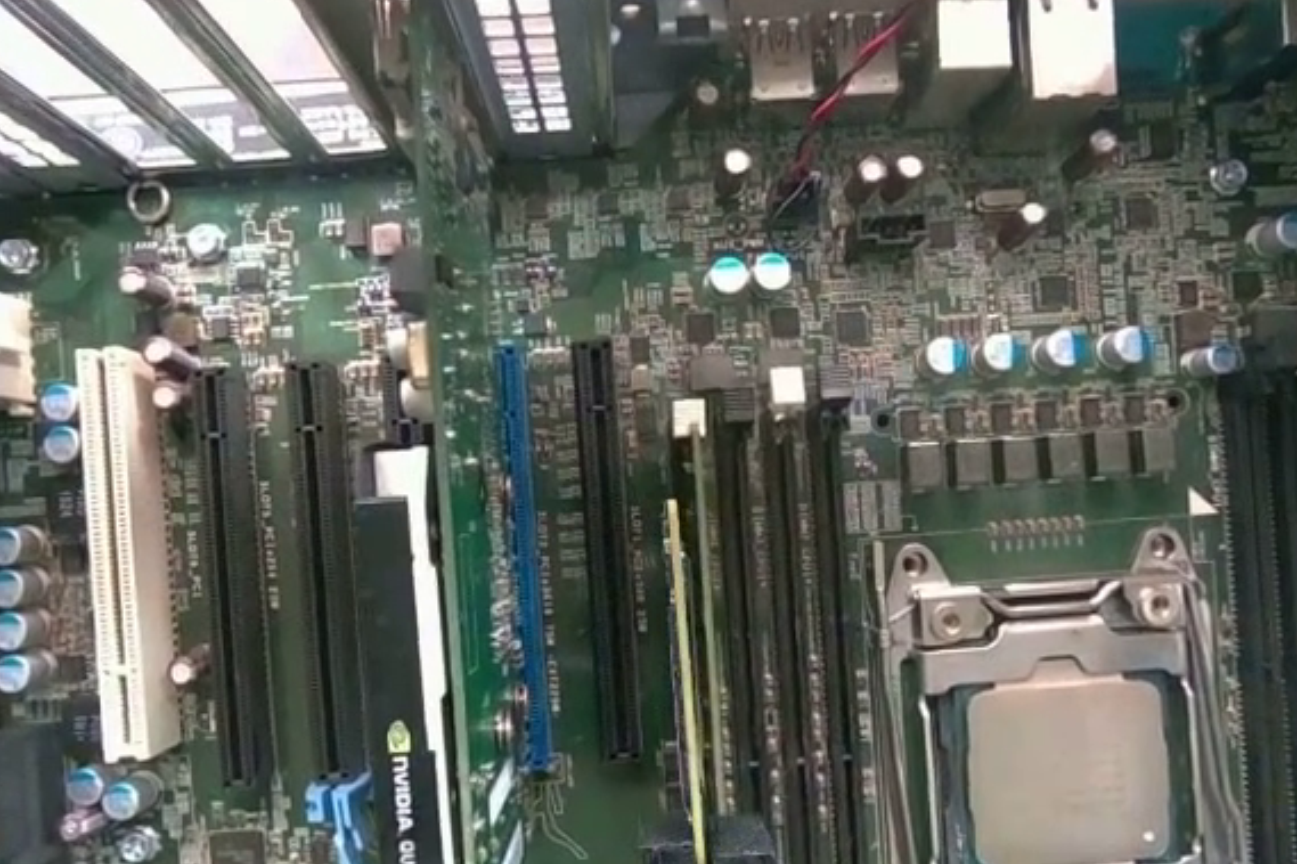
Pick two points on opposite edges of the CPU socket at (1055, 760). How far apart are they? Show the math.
Physical size ≈ 7.4 cm
Opposite edges: (900, 771), (1228, 749)
Apparent size = sqrt((1228 - 900)^2 + (771 - 749)^2) = 329 px
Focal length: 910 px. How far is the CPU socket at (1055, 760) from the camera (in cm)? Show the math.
Depth = focal length * physical size / apparent size = 910 * 7.4 / 329 = 20.5 cm
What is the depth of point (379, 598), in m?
0.130
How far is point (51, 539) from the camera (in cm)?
19.6
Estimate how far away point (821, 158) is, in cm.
19.8
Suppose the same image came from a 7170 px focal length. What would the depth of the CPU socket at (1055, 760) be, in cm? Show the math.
Depth = focal length * physical size / apparent size = 7170 * 7.4 / 329 = 161.3 cm
